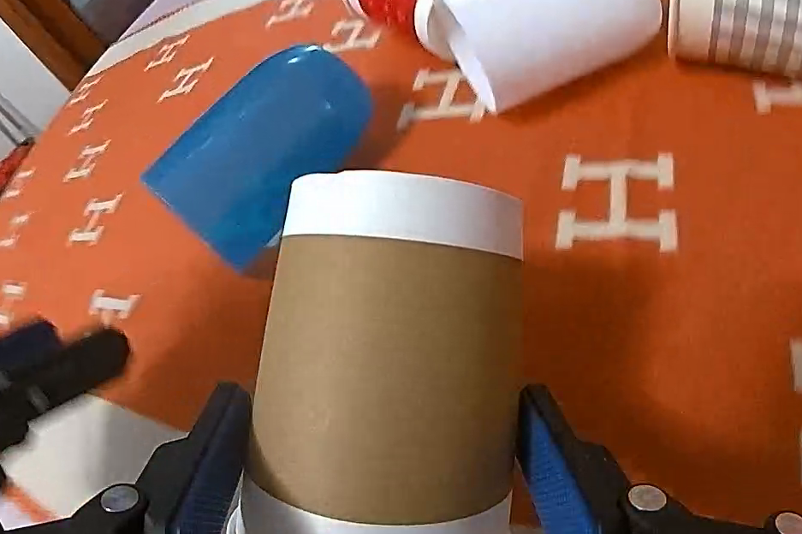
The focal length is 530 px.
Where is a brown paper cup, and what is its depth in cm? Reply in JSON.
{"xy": [374, 507], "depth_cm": 8.7}
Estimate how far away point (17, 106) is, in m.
1.381
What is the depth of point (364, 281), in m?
0.094
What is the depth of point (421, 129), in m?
0.251
